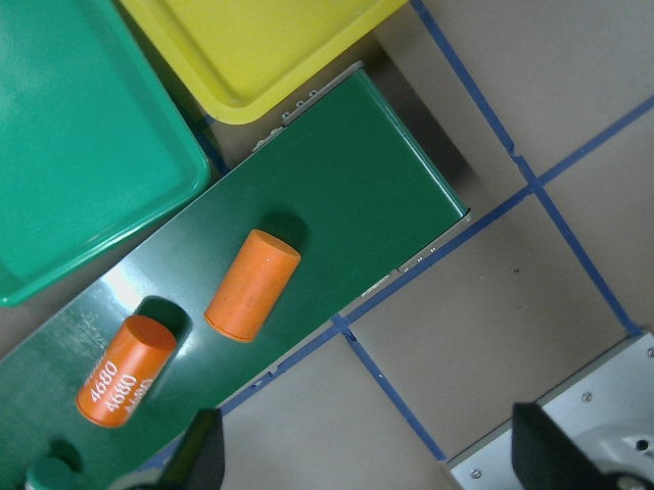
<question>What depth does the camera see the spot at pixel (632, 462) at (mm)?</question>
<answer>around 462 millimetres</answer>
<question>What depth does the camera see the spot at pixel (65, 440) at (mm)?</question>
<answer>around 419 millimetres</answer>
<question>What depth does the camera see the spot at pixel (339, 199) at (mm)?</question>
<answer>around 395 millimetres</answer>
